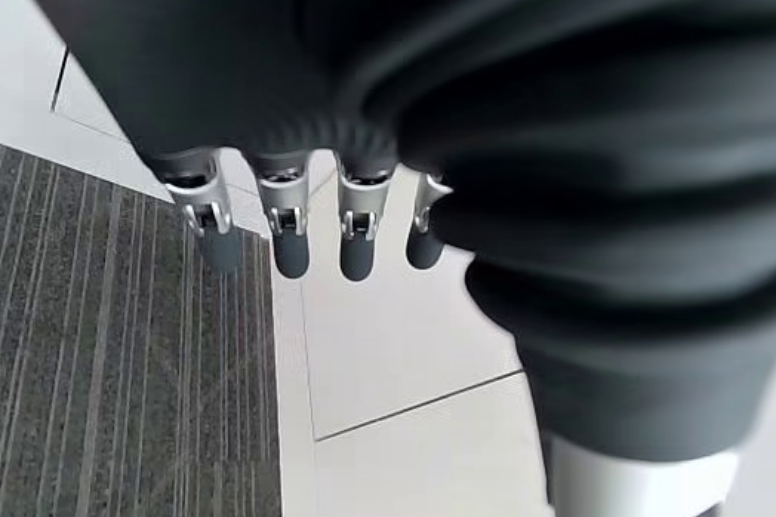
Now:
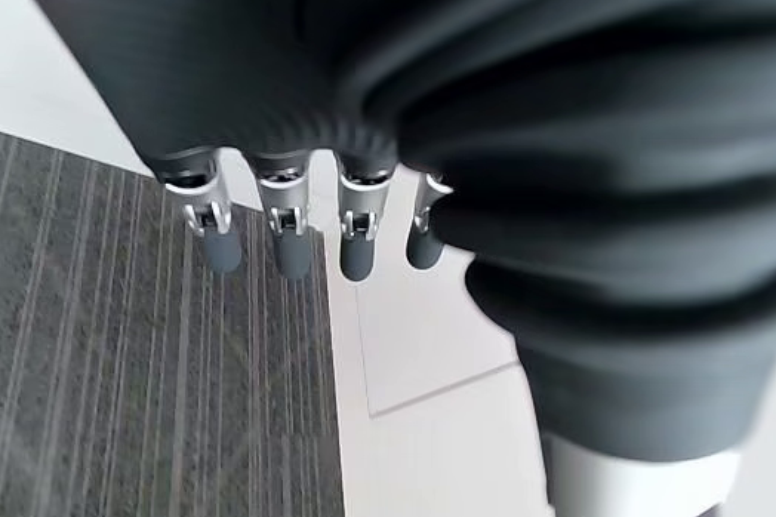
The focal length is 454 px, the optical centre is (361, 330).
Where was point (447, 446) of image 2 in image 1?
[399, 475]
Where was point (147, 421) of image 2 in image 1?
[48, 449]
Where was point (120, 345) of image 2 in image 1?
[18, 360]
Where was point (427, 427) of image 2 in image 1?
[376, 453]
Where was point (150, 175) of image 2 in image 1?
[68, 165]
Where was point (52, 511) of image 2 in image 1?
out of view
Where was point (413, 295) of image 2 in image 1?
[364, 308]
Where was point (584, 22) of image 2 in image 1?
on the gripper
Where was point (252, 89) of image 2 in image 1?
on the gripper
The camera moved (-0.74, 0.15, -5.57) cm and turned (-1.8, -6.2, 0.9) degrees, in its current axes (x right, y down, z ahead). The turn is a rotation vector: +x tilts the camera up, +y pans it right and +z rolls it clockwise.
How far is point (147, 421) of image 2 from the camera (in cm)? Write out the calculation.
In image 1: (48, 449)
Lens distortion: small
With the camera's turn undone = (48, 449) rotated by (1.8, 6.2, -0.9) degrees = (119, 431)
Disparity in x = 119 - 147 = -28 px
Pixels from centre = 119 - 361 = -242 px
Depth = (focal length * move right - pixels from centre * move ahead) / disparity = (454 * (-0.74) - (-242) * (-5.57)) / (-28) = (-335.96 - 1347.94) / (-28) = -1683.9 / (-28) = 60.1 cm
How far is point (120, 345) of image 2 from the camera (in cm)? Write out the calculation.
In image 1: (18, 360)
Lens distortion: small
With the camera's turn undone = (18, 360) rotated by (1.8, 6.2, -0.9) degrees = (90, 349)
Disparity in x = 90 - 120 = -30 px
Pixels from centre = 90 - 361 = -271 px
Depth = (focal length * move right - pixels from centre * move ahead) / disparity = (454 * (-0.74) - (-271) * (-5.57)) / (-30) = (-335.96 - 1509.47) / (-30) = -1845.43 / (-30) = 61.5 cm
